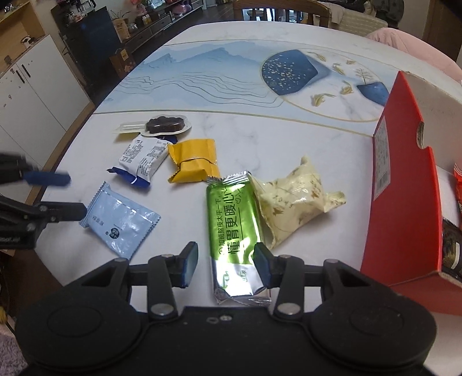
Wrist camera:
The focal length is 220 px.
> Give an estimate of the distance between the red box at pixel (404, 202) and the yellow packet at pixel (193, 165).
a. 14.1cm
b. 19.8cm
b.
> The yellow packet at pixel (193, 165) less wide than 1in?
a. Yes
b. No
b.
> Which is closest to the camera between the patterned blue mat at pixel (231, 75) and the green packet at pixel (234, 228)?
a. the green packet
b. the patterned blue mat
a.
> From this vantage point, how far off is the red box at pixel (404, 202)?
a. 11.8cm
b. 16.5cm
a.
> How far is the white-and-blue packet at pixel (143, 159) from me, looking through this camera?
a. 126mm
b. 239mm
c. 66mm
b.
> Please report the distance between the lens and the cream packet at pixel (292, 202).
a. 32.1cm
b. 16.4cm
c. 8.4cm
b.
